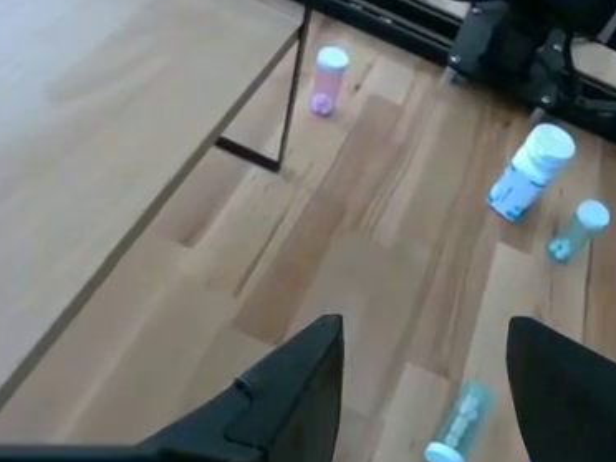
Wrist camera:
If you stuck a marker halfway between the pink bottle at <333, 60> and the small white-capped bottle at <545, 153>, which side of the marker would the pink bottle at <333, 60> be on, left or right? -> left
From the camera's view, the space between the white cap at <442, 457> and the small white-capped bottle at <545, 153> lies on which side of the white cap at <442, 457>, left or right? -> right
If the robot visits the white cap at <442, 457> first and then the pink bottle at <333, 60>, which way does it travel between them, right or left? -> left
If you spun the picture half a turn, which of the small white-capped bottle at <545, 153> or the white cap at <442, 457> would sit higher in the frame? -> the white cap
